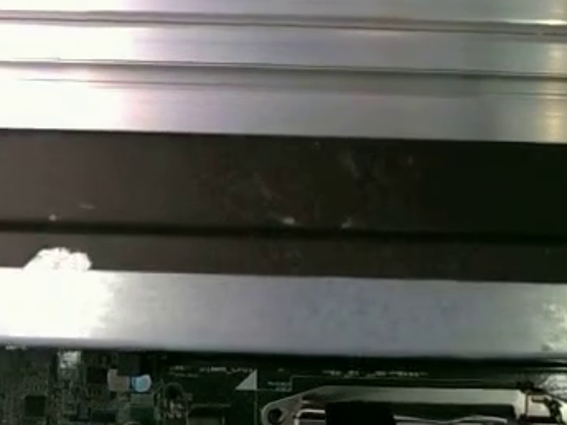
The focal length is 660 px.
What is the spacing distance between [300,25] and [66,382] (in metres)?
0.142

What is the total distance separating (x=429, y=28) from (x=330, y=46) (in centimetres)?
3.6

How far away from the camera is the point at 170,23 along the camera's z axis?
0.232 m

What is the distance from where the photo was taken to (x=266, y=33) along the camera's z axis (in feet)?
0.757

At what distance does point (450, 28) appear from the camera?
0.228 metres

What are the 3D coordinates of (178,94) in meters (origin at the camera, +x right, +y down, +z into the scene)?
(-0.037, -0.042, 0.234)

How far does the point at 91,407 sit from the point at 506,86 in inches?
6.94

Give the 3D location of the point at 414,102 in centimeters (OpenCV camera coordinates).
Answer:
(4.7, -3.9, 23.1)

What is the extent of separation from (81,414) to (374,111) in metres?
0.139

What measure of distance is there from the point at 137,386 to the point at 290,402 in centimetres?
4.7

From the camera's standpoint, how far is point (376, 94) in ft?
0.759

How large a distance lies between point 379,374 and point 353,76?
0.103 metres

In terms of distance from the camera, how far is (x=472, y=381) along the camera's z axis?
20.2 cm

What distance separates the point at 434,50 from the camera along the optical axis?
229mm

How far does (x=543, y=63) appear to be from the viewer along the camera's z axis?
22.7 centimetres

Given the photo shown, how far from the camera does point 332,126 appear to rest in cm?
23.3

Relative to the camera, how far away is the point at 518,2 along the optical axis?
0.226 m

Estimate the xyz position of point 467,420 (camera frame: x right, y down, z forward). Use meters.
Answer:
(0.056, 0.063, 0.200)
